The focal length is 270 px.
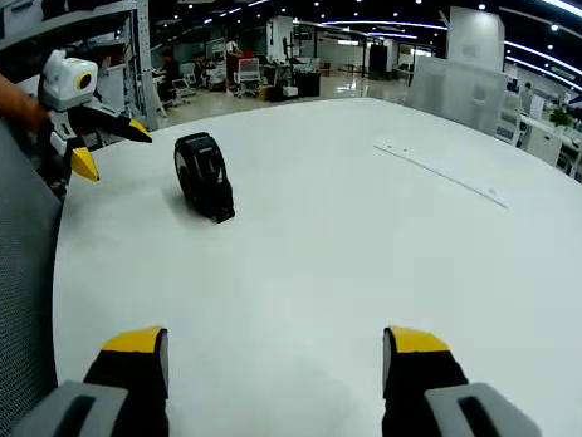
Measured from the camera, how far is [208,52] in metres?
5.145

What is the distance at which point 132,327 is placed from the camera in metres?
0.176

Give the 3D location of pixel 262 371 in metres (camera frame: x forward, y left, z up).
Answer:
(0.161, 0.019, -0.105)

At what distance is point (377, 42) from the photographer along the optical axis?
5.138 meters

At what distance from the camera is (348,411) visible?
0.446 feet

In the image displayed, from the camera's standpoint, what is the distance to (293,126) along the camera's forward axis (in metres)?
0.633

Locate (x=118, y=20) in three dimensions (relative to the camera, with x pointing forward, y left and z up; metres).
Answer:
(0.781, 0.795, 0.921)

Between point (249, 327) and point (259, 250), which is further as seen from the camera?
point (259, 250)

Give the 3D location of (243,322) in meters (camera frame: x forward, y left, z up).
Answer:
(0.193, 0.036, -0.081)

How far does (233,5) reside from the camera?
4556 mm

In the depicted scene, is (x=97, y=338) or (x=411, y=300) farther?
(x=411, y=300)

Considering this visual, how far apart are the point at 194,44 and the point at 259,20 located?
5.487 feet

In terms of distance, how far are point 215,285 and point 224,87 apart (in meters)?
5.655

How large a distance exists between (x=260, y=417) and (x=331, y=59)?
21.343 feet

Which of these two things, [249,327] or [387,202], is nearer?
[249,327]

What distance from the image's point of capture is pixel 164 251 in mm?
253

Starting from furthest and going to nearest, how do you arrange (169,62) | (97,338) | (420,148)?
(169,62)
(420,148)
(97,338)

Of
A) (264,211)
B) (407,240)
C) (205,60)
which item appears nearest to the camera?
(407,240)

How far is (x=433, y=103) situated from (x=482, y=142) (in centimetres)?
46.5

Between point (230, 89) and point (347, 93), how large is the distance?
2.361 metres

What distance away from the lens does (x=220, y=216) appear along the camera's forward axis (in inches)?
11.69

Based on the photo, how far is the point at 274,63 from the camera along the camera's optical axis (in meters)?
4.527

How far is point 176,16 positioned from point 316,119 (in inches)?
255.01
